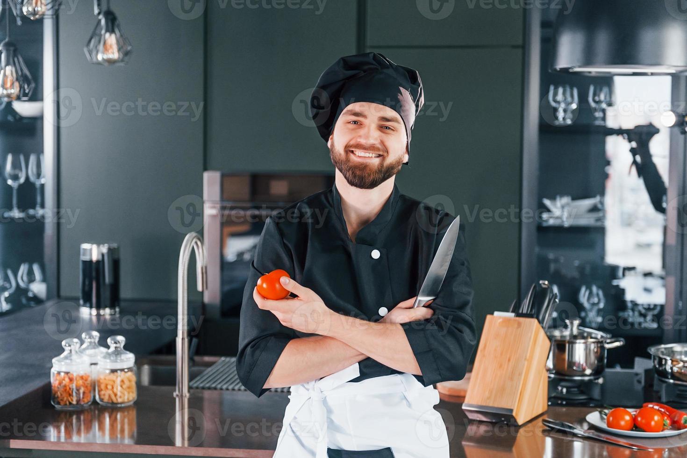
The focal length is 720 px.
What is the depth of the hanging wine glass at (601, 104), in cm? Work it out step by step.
Opposite edges: (601, 85), (598, 125)
True size ≈ 16.2 cm
Size in pixels = √((601 - 598)² + (125 - 85)²) = 40 px
Depth = focal length × true size / size in pixels = 720 × 16.2 / 40 = 291.6 cm
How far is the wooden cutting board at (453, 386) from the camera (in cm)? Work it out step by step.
Opposite edges: (436, 387), (471, 374)
True size ≈ 9.2 cm
Size in pixels = √((471 - 436)² + (387 - 374)²) = 37 px
Depth = focal length × true size / size in pixels = 720 × 9.2 / 37 = 179.0 cm
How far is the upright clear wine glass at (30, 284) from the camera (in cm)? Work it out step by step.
Opposite edges: (27, 262), (33, 304)
True size ≈ 18.0 cm
Size in pixels = √((33 - 27)² + (304 - 262)²) = 42 px
Depth = focal length × true size / size in pixels = 720 × 18.0 / 42 = 308.6 cm
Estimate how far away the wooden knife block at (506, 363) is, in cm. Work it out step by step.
Opposite edges: (509, 316), (509, 422)
True size ≈ 22.9 cm
Size in pixels = 422 - 316 = 106 px
Depth = focal length × true size / size in pixels = 720 × 22.9 / 106 = 155.5 cm
